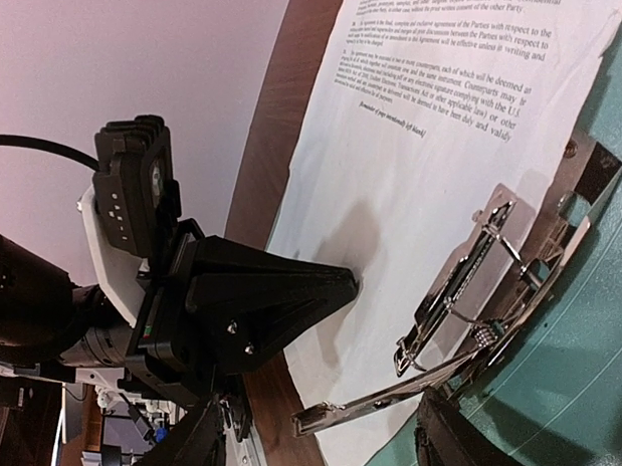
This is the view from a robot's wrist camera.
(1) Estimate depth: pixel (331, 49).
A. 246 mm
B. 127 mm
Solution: A.
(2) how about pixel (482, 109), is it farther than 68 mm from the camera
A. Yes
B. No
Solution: A.
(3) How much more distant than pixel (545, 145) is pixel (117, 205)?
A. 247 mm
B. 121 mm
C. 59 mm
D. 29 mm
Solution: D.
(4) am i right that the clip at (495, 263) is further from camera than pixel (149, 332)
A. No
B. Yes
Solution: A.
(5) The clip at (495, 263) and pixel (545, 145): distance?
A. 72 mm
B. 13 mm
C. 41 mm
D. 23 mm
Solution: C.
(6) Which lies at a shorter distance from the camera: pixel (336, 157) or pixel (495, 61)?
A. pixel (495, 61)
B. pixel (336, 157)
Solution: A.
